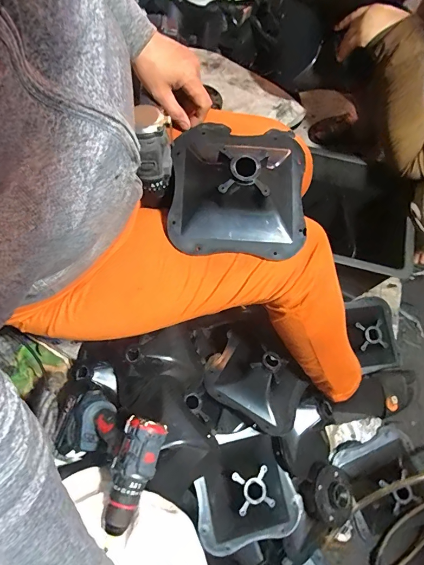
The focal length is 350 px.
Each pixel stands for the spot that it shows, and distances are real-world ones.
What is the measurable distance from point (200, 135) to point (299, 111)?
41.7 centimetres

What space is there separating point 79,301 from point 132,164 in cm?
21.1

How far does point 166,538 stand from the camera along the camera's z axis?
1.692 ft

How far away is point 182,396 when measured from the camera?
0.65 m

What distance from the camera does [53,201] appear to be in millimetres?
245

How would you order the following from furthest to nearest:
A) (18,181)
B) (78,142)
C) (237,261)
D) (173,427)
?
(173,427) → (237,261) → (78,142) → (18,181)

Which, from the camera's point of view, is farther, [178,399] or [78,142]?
[178,399]

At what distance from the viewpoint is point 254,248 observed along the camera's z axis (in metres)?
0.47

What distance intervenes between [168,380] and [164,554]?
251 millimetres

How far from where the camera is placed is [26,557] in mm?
306

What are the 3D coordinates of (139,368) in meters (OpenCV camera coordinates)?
(-0.131, 0.156, 0.642)

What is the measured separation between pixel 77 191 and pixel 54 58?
9.0 centimetres

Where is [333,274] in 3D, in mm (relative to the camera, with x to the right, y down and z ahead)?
(183, -13, 533)

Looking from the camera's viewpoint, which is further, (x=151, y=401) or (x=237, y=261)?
(x=151, y=401)

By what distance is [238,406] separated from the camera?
655mm

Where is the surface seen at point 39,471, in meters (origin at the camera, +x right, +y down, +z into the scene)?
(-0.147, 0.162, 0.302)

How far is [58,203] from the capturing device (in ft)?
0.82

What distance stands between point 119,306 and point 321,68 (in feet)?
2.18

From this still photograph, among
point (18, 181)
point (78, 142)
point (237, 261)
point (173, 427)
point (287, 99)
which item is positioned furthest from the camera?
point (287, 99)

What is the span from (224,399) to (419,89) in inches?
25.27

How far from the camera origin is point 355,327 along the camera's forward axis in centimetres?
79.2

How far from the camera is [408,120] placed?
2.087ft

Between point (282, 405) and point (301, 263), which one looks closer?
point (301, 263)
